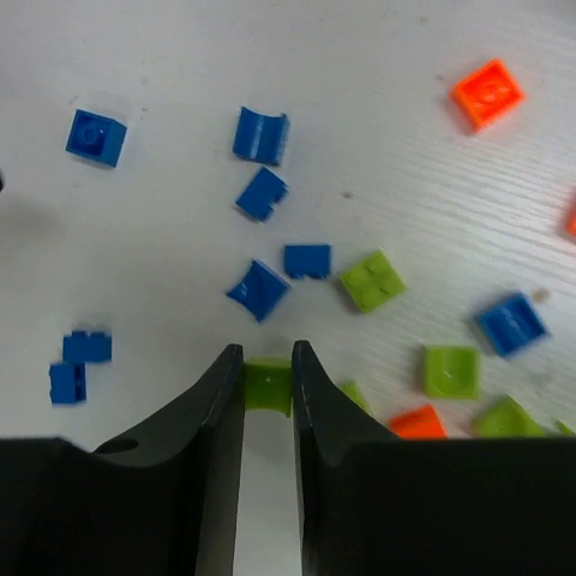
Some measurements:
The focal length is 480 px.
how far the yellow-green lego at pixel 267,389 from the blue lego at pixel 257,289
I need it in meters. Answer in JSON. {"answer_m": 0.040}
The table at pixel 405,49 or the yellow-green lego at pixel 267,389, which one's closer? Answer in JSON. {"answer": "yellow-green lego"}
Does a 0.04 m opening suffice to grasp the yellow-green stud plate across its width? Answer in JSON. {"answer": true}
Before I do anything, I need to know how wide the blue lego at pixel 257,289 is. I need it in meters. Answer in JSON. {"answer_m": 0.015}
Report the depth value at the blue lego at pixel 257,289. I need it in meters. Answer in JSON. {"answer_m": 0.163}
Give me the direct distance from the yellow-green stud plate at pixel 371,280 to the table. I need it in meters. Answer in JSON. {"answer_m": 0.079}
